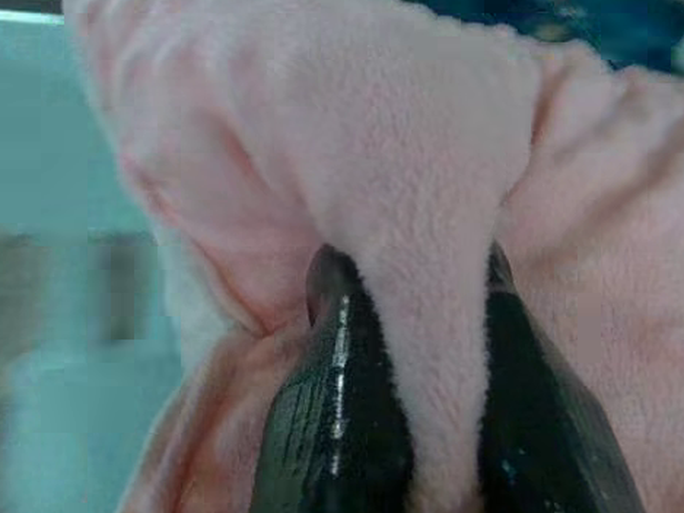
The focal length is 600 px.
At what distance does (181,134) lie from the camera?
108 mm

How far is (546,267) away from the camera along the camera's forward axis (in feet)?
0.356

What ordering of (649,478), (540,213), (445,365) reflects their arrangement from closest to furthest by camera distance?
(445,365) < (649,478) < (540,213)

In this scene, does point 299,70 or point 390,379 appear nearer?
point 390,379

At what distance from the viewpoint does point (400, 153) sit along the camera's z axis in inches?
2.72

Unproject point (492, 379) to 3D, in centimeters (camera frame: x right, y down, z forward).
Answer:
(1.6, 1.3, 6.1)

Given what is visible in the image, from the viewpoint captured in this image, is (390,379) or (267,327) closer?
(390,379)

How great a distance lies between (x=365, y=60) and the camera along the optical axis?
0.078 meters

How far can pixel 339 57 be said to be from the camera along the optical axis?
80mm

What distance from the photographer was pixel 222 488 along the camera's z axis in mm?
91

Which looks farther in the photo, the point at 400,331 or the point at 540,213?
the point at 540,213

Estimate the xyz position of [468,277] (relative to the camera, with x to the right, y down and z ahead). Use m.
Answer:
(0.014, 0.002, 0.064)

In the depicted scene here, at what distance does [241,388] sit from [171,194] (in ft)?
0.131

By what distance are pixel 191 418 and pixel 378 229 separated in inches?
1.99

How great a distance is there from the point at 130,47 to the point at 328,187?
0.072 meters

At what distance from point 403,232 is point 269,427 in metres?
0.026

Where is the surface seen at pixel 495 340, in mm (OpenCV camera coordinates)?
(16, 9, 63)

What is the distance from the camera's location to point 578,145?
0.122 meters

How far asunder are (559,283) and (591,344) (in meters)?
0.013

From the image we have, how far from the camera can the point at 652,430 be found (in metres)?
0.087

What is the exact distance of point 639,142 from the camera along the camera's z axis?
0.128 m

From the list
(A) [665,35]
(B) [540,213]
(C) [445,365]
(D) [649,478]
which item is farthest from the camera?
(A) [665,35]

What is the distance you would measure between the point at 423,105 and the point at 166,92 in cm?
5.6
